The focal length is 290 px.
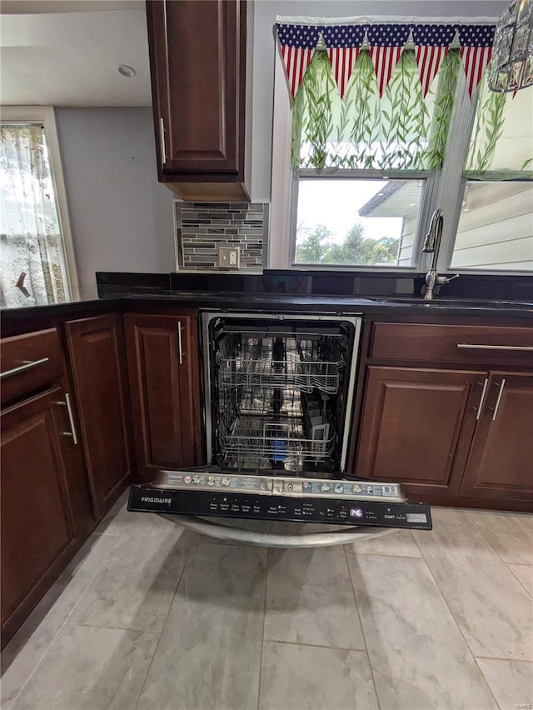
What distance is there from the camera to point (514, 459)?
47.1 inches

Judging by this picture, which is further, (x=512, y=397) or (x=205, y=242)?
(x=205, y=242)

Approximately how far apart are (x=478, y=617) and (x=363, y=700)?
1.55 feet

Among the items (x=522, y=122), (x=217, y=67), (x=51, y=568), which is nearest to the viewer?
(x=51, y=568)

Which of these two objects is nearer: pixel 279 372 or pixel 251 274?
pixel 279 372

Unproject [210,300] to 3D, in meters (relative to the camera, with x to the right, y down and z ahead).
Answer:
(-0.21, -0.21, 1.08)

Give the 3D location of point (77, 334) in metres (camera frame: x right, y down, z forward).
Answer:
(-0.62, -0.07, 0.94)

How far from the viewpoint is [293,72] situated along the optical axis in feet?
4.64

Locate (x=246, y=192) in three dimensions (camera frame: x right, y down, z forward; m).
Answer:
(-0.10, -0.79, 1.39)

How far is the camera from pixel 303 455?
114 cm

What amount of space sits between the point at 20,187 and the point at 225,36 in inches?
65.4

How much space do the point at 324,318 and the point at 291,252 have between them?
774mm

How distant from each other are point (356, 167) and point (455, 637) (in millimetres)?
1967

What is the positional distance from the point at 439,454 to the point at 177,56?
1.90 meters

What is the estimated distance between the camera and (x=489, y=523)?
1254 millimetres

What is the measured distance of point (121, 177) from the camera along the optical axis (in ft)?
5.95

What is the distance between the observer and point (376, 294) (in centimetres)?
159

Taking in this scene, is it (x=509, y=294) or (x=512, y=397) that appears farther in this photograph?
(x=509, y=294)

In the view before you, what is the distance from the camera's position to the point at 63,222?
6.20 feet

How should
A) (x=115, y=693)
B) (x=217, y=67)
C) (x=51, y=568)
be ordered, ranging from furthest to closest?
(x=217, y=67) > (x=51, y=568) > (x=115, y=693)

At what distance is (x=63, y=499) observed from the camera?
914 mm

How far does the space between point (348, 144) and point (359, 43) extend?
1.37 ft

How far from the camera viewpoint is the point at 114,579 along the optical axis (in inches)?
38.6
